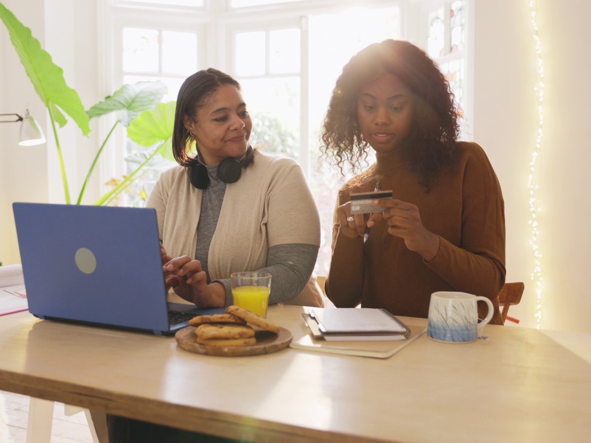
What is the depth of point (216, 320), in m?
1.13
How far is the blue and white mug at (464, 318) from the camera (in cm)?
113.3
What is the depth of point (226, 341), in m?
1.06
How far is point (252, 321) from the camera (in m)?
1.12
